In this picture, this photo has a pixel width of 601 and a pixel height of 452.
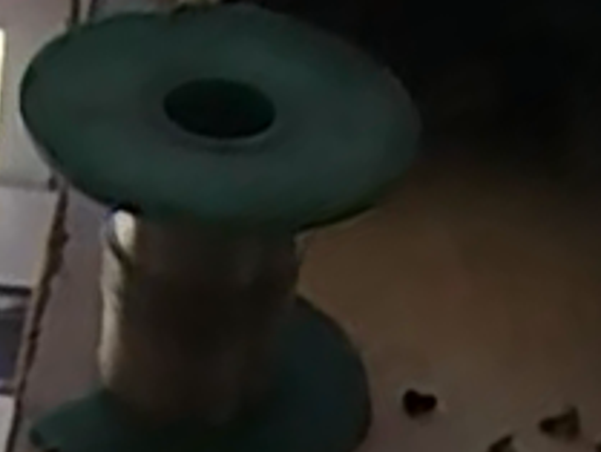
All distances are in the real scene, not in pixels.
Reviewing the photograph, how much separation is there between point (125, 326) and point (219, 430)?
0.087ft

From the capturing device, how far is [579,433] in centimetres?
36.0

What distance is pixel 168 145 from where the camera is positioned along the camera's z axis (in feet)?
1.028

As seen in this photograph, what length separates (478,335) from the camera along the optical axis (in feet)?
1.238

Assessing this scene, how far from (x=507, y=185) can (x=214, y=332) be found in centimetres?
9.8

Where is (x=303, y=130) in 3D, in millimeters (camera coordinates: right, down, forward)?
(0, -16, 317)

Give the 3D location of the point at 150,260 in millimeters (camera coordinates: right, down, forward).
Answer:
(-27, 6, 333)

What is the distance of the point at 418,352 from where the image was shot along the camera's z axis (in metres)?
0.373

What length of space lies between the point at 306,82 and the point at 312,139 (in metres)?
0.018

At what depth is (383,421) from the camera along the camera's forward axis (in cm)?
35.6

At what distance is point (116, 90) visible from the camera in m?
0.319

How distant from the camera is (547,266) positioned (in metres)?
0.390

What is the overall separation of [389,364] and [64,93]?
0.092 meters

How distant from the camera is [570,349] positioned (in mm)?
375

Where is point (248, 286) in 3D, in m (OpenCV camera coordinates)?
(-0.009, 0.011, 0.326)

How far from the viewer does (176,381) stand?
0.343 metres
